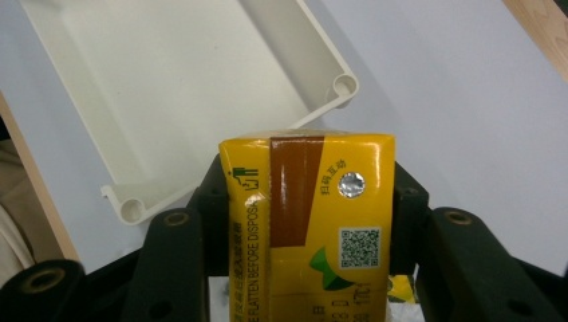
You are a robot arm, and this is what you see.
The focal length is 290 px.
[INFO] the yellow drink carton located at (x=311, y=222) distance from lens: 3 inches.
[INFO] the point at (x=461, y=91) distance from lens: 12 inches.
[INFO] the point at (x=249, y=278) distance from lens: 3 inches.
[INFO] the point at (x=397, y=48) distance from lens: 12 inches.
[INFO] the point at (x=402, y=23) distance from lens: 12 inches.
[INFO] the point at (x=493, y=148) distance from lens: 11 inches.
